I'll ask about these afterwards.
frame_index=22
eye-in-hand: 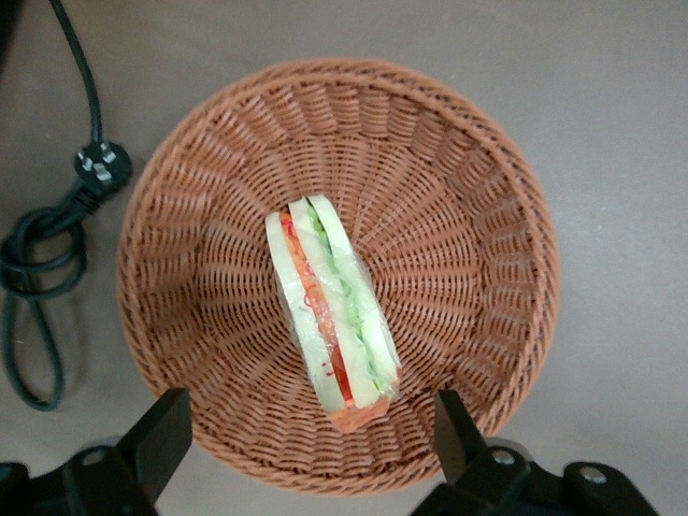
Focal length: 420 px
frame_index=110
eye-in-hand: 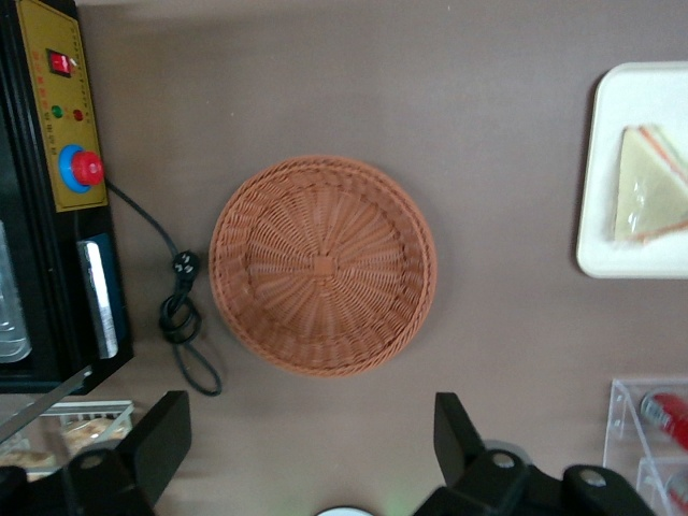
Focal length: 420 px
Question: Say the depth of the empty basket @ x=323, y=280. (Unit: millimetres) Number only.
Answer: 584

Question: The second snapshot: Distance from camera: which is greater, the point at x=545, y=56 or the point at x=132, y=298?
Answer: point at x=132, y=298

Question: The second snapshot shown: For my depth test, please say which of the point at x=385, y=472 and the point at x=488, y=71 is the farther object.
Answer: point at x=385, y=472

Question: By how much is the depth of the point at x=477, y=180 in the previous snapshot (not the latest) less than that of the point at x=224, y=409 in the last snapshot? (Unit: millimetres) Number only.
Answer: 374

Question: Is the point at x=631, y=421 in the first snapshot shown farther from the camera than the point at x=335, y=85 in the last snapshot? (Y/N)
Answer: N

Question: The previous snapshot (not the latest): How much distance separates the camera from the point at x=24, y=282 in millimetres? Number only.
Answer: 330

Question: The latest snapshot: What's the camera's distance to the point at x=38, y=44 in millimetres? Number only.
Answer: 457

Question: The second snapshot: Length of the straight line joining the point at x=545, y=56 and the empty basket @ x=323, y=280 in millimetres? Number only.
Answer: 403

